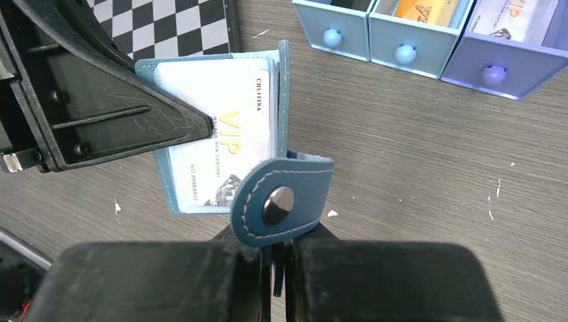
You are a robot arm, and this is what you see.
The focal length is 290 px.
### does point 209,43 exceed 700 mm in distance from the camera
no

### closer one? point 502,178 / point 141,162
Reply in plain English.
From the camera's viewpoint, the closer of point 502,178 and point 141,162 is point 502,178.

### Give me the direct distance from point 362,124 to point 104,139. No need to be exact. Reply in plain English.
Going straight from point 362,124 to point 104,139 covers 236 mm.

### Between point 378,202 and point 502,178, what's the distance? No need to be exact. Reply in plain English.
Taking depth into account, point 378,202 and point 502,178 are 112 mm apart.

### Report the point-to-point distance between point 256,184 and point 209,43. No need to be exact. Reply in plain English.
distance from point 256,184 to point 209,43 is roughly 347 mm

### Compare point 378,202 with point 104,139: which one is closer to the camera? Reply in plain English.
Between point 378,202 and point 104,139, the one more in the foreground is point 104,139.

